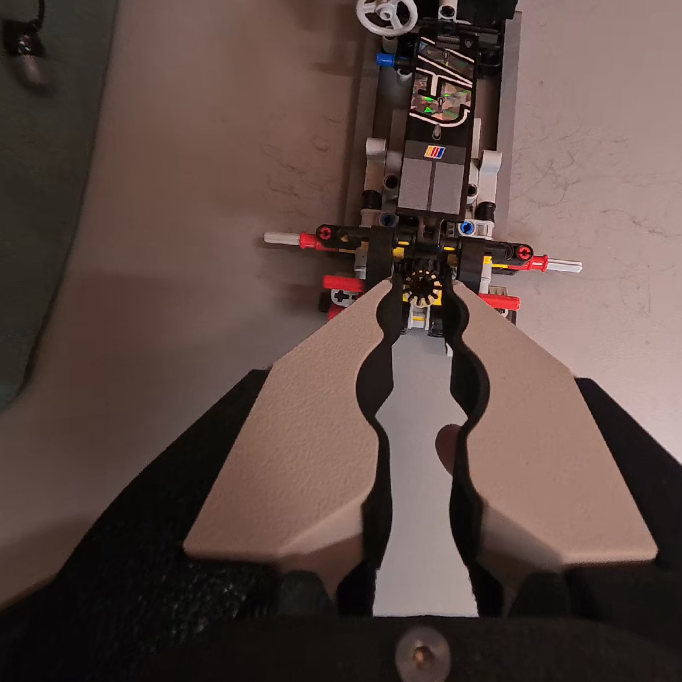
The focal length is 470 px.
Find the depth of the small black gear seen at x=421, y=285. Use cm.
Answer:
16.0 cm.
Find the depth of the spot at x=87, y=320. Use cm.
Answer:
23.2 cm.
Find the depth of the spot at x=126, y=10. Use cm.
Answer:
24.4 cm.
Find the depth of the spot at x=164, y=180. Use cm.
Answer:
23.3 cm.
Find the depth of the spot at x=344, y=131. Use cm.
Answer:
22.3 cm.
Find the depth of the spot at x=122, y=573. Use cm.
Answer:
6.8 cm.
